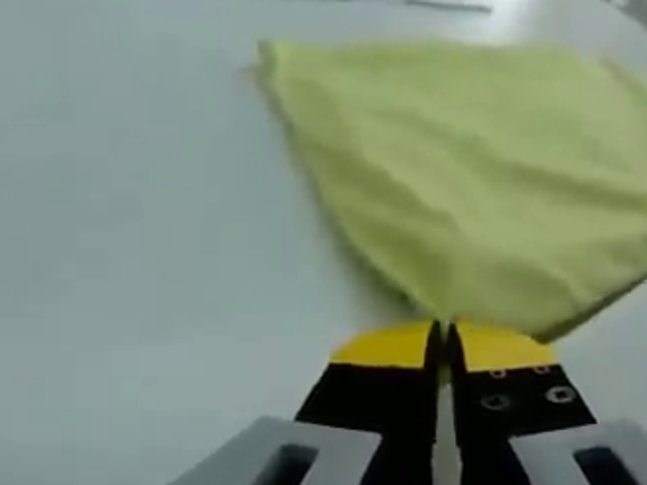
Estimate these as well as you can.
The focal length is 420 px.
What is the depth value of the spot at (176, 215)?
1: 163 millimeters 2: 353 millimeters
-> 1
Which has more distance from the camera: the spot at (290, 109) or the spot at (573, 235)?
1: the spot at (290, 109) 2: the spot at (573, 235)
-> 1
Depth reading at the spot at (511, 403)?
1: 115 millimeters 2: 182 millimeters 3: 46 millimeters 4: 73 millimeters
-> 4
